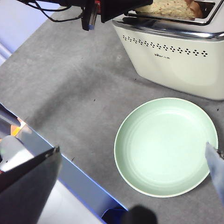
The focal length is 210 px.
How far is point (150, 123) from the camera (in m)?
0.454
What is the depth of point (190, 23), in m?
0.310
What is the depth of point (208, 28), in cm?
29.3
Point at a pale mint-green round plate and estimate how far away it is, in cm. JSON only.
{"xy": [165, 146], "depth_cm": 41.7}
